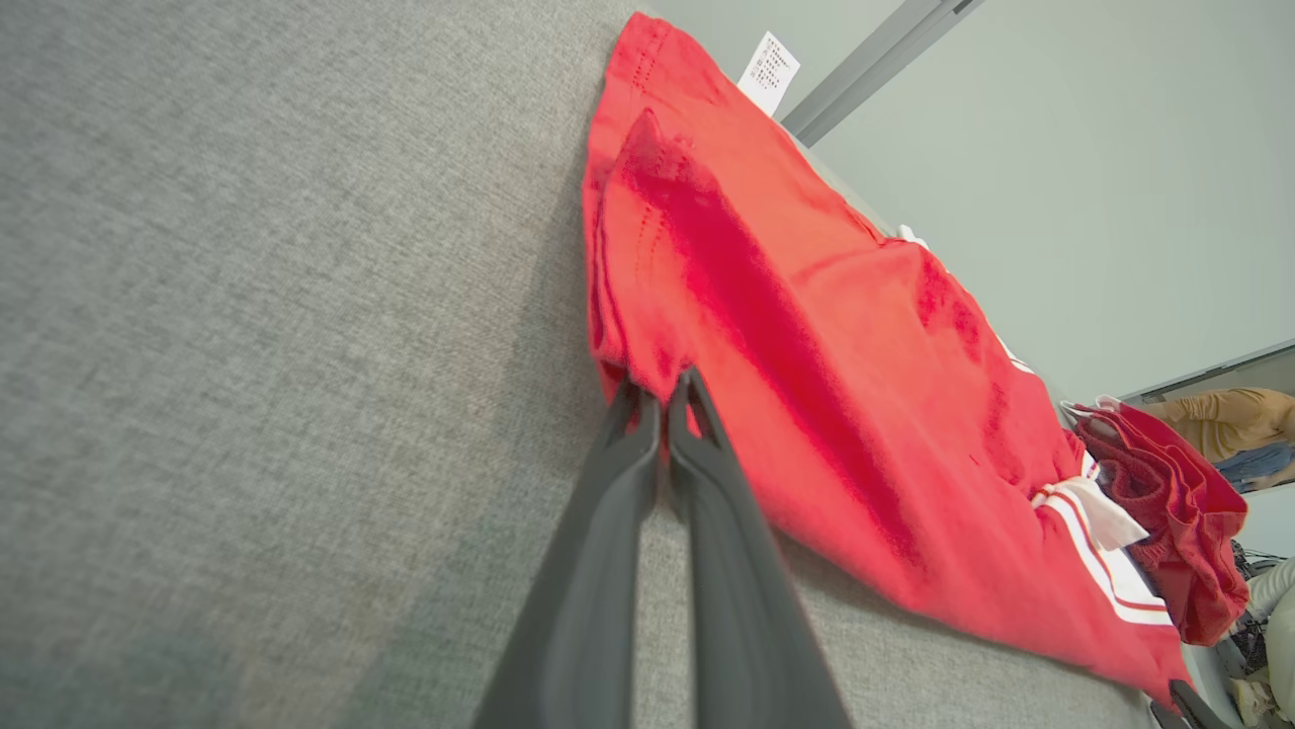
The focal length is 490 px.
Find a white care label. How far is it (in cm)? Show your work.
Location: (771, 69)
Edges: (753, 101), (784, 46)
Size in pixels = √((784 - 753)² + (101 - 46)²) = 63 px
True size ≈ 3.3 cm
Distance = focal length · true size / size in pixels = 490 · 3.3 / 63 = 25.7 cm
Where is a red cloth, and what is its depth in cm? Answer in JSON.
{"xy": [901, 441], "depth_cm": 15.7}
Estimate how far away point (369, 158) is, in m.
0.12
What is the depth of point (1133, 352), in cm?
87.8
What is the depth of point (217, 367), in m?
0.09
